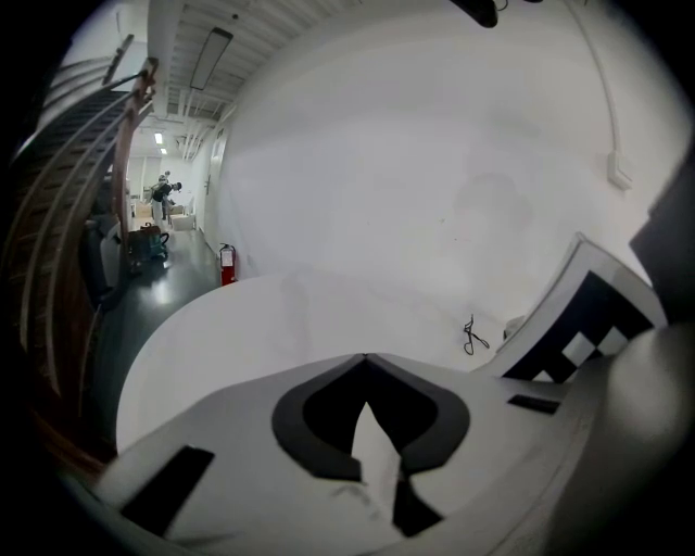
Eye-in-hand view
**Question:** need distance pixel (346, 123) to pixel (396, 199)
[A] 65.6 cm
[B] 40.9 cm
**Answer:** B

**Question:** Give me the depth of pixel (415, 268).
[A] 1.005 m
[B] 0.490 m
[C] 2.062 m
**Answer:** B

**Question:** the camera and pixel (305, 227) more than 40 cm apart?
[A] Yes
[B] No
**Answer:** A

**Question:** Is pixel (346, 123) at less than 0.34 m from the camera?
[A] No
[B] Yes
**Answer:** A

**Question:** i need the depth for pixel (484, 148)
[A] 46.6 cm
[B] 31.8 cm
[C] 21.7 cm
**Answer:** B

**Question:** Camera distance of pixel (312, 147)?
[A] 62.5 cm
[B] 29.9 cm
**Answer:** A

